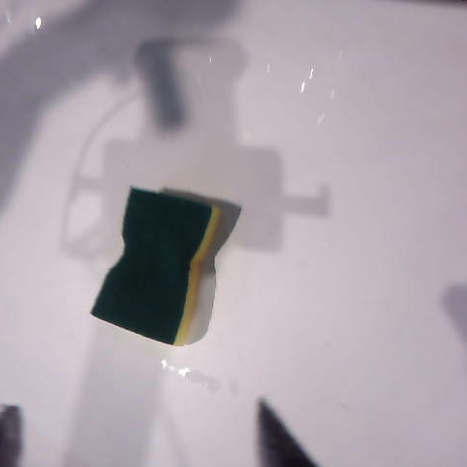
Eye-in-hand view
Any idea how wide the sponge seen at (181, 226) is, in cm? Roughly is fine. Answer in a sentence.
The span of the sponge seen at (181, 226) from edge to edge is 6 cm.

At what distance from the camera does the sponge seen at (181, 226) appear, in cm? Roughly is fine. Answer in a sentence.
Measured from the camera, the sponge seen at (181, 226) is 31 cm away.

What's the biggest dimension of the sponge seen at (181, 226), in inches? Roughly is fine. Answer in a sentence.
The actual length of the sponge seen at (181, 226) is close to 4 in.

